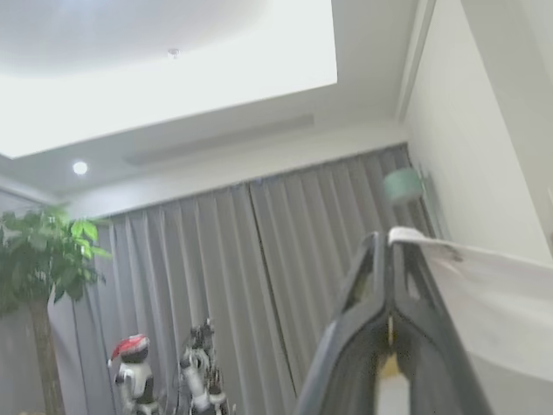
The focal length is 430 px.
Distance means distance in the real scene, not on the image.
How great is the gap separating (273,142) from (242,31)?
1.453 meters

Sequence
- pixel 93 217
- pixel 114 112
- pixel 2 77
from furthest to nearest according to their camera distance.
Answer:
pixel 93 217
pixel 114 112
pixel 2 77

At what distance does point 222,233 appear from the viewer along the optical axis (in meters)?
3.810

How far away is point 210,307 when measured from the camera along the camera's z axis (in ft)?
12.053

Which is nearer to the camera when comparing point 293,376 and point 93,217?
point 293,376

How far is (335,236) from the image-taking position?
142.98 inches

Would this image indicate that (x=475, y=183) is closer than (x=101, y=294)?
Yes

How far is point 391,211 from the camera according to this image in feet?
11.792

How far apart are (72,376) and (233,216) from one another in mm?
1667

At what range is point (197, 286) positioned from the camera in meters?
3.737

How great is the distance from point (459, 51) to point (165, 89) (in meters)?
1.840

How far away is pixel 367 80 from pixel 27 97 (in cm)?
213.4

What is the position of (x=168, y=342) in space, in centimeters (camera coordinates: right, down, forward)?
(-82.9, 106.5, 366.6)

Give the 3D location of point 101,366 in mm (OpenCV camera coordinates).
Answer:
(-1327, 1242, 3712)

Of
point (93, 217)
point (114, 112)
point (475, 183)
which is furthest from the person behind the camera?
point (93, 217)

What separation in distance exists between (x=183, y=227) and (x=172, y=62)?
61.56 inches

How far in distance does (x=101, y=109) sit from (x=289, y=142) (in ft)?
4.782

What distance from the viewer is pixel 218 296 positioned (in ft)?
12.094

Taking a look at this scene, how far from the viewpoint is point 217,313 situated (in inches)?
143.74

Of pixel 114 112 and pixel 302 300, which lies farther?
pixel 302 300

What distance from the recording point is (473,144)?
6.934ft

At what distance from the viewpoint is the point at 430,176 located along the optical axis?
10.413ft

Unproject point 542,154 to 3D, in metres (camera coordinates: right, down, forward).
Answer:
(1.111, -0.230, 1.616)
